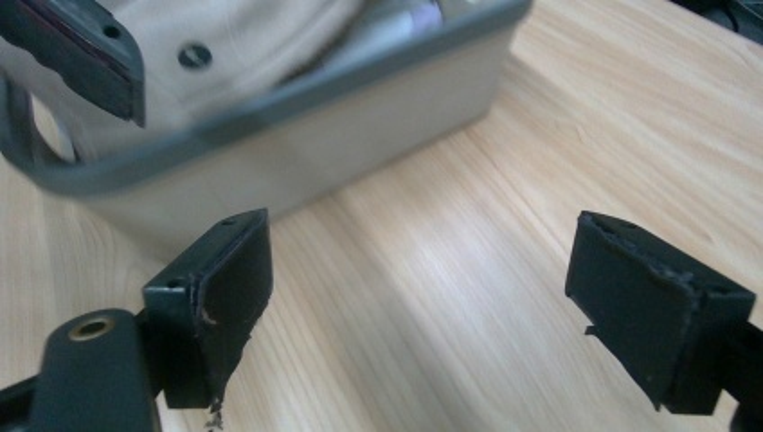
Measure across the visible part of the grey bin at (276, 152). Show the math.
Actual size ~ 24.2 cm
Edges: (31, 178), (492, 99)
Size in pixels = sqrt((492 - 31)**2 + (178 - 99)**2) = 468 px
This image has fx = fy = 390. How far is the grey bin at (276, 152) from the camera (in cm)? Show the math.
Depth = focal length * actual size / size in pixels = 390 * 24.2 / 468 = 20.2 cm
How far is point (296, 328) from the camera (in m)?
0.197
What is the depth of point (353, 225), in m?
0.229
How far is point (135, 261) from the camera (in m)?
0.220
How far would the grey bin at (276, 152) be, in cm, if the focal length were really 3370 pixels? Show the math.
Depth = focal length * actual size / size in pixels = 3370 * 24.2 / 468 = 174.3 cm
